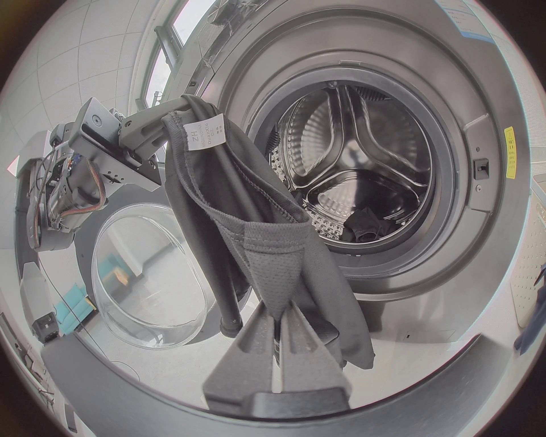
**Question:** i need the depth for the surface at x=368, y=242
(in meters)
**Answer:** 0.270 m.

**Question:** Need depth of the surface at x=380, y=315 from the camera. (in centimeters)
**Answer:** 24.5 cm.

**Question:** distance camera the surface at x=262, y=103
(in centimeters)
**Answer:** 17.2 cm.

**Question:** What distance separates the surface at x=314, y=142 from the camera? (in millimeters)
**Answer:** 435 mm.

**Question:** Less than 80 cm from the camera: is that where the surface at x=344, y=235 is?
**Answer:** Yes.

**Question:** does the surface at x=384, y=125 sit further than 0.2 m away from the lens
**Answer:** Yes.

